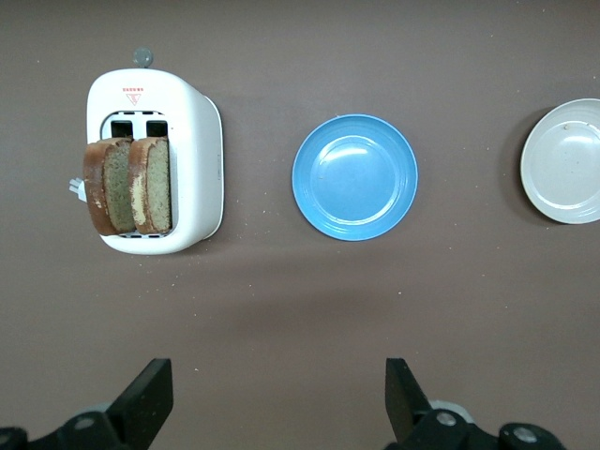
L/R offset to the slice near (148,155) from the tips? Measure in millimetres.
The arm's lateral step to align the jaws with the slice near (148,155) is 149 mm to the left.

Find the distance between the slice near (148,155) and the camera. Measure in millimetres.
The depth of the slice near (148,155) is 371 mm.

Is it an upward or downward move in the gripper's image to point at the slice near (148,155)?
From the wrist cam's viewpoint, getting the tool on the slice near (148,155) means going up.

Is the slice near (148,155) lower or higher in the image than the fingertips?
In the image, the slice near (148,155) appears higher than the fingertips.

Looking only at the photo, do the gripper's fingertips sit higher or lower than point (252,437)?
In the photo, the gripper's fingertips appear higher than point (252,437).

